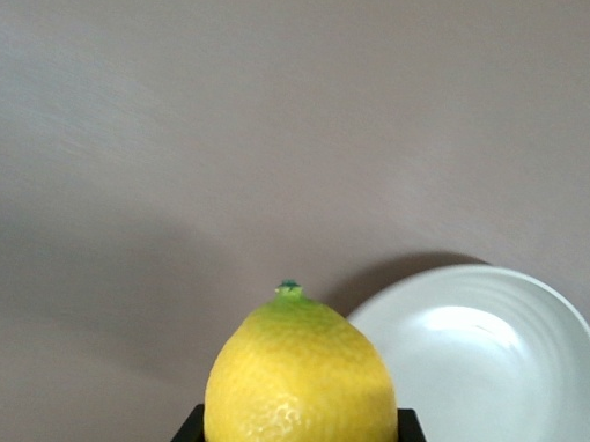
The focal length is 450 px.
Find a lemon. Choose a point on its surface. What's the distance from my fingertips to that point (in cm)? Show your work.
Where the fingertips would meet: pixel (305, 440), depth ≈ 16.4 cm
Lemon: pixel (300, 417), depth ≈ 11.6 cm
Ahead = object depth - fingertip depth = 11.6 - 16.4 = -4.8 cm
Right of the fingertips ≈ 0.2 cm
Down from the fingertips ≈ -2.5 cm
Straight-line distance = √(ahead² + right² + down²) = √((-4.8)² + 0.2² + (-2.5)²) = 5.4 cm
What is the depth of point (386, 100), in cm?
25.2
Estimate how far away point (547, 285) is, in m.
0.29
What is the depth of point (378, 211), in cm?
26.3
